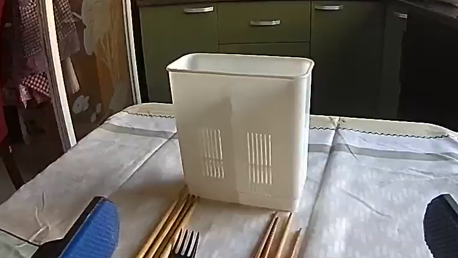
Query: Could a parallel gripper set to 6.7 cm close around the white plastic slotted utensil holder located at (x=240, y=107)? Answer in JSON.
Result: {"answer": false}
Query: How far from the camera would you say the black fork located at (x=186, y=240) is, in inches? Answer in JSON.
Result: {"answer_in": 14.0}
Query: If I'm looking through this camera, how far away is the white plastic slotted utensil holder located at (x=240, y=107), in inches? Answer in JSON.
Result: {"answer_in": 14.3}
